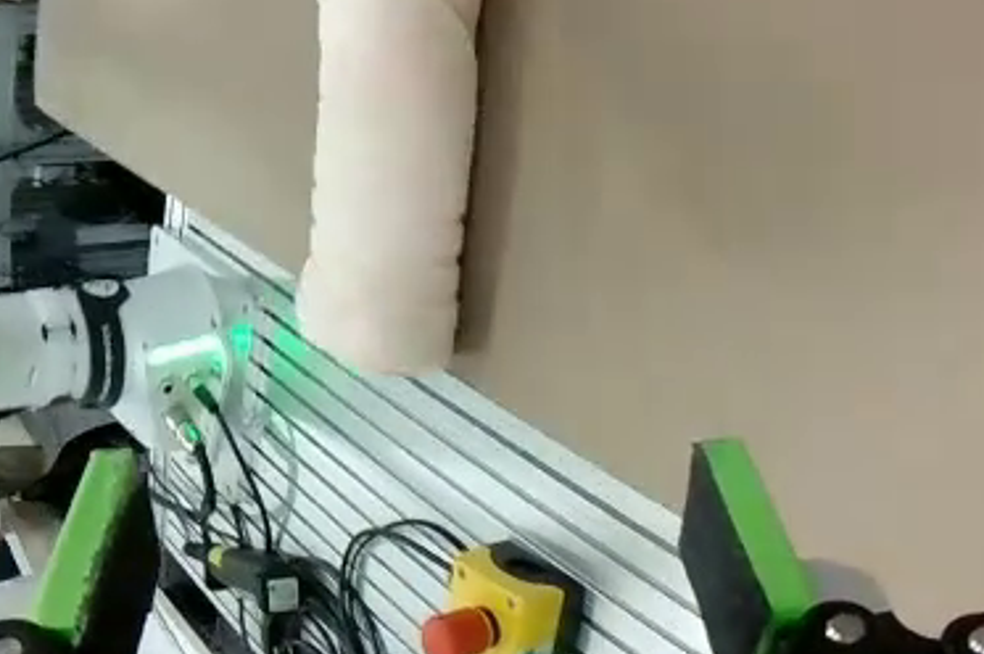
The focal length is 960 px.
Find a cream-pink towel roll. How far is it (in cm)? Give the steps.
Location: (394, 141)
Opposite edges: (314, 142), (473, 150)
Size in pixels = √((473 − 314)² + (150 − 142)²) = 159 px
Actual size ≈ 7.4 cm
Depth = focal length × actual size ÷ size in pixels = 960 × 7.4 ÷ 159 = 44.7 cm
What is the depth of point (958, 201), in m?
0.287
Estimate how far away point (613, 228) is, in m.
0.404
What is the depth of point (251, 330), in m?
0.926
